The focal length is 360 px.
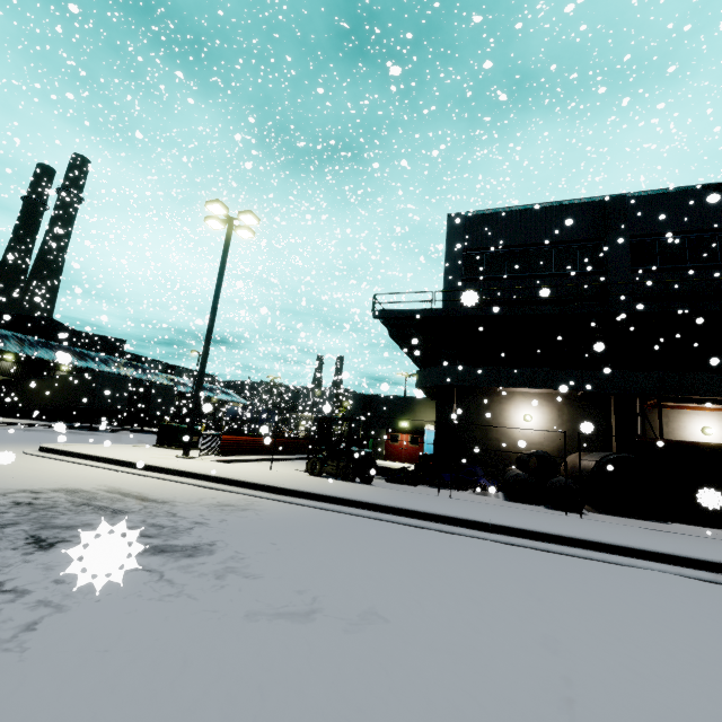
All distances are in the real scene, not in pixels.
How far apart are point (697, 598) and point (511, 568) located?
2.40 m

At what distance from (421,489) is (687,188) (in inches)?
769

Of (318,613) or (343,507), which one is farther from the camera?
(343,507)

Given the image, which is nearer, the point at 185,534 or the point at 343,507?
the point at 185,534

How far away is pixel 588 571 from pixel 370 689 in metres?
4.84

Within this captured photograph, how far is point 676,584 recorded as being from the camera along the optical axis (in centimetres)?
541

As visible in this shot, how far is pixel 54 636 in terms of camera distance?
2.67m

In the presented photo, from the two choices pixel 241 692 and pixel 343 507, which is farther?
pixel 343 507

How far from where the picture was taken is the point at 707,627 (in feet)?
13.2

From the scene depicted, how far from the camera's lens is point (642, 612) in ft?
14.0

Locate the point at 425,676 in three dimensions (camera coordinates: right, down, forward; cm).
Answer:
(47, 230, 264)

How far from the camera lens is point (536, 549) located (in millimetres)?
6566

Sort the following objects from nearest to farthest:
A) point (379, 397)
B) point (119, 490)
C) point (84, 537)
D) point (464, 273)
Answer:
1. point (84, 537)
2. point (119, 490)
3. point (464, 273)
4. point (379, 397)

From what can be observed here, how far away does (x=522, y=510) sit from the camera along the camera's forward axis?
933 centimetres

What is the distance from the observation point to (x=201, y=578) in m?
3.91

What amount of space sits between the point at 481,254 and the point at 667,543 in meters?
16.7

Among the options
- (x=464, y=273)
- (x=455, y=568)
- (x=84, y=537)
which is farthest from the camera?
(x=464, y=273)

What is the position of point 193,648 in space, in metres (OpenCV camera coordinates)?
(-1.25, 2.14, 2.69)

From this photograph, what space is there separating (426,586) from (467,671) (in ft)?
5.33

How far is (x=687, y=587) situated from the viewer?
5.36 metres

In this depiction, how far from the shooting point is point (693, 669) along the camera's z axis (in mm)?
3123

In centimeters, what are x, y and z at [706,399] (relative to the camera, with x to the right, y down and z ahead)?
(1348, 152, 1408)

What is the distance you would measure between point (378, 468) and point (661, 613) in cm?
1414
